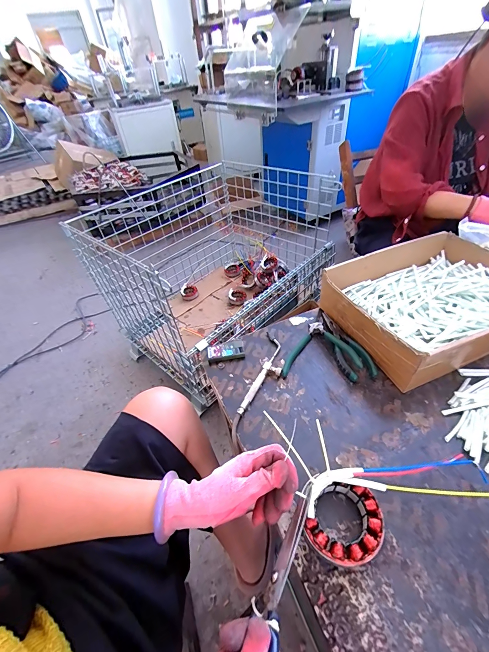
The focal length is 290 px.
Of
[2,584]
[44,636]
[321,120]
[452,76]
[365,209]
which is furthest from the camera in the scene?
[321,120]

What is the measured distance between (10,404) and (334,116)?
215.9cm

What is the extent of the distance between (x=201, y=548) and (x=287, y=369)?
638mm

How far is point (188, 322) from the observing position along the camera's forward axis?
1.313 metres

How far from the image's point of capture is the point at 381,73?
4.989 ft

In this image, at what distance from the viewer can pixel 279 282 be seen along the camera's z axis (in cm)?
101.7

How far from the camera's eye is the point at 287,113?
1482 millimetres

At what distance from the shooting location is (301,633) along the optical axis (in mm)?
650

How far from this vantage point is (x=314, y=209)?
1.157m

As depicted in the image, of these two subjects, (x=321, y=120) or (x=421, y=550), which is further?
(x=321, y=120)

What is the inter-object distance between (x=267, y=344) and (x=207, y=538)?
24.86 inches

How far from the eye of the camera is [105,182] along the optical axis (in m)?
2.190

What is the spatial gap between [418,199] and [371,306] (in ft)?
1.314

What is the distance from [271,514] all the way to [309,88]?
1.817 m

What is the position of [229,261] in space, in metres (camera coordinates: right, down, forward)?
(-0.089, -0.377, 1.665)

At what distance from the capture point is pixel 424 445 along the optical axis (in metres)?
0.385

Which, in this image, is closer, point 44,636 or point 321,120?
point 44,636

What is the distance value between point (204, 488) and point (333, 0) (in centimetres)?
205.7

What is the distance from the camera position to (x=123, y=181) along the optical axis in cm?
215.8

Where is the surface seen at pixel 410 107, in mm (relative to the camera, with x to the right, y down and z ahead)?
(431, -568, 742)

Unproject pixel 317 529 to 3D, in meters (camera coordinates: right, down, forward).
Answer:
(0.079, 0.221, 0.310)

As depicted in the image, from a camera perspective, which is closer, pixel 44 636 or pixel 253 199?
pixel 44 636

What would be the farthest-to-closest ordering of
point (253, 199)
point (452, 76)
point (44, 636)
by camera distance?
point (253, 199), point (452, 76), point (44, 636)
